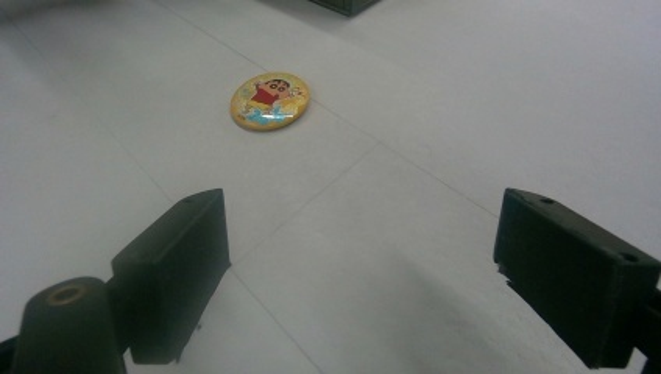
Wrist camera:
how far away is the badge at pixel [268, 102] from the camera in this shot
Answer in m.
0.183
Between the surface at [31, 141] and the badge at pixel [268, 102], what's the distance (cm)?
13.2
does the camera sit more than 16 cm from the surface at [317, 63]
Yes.
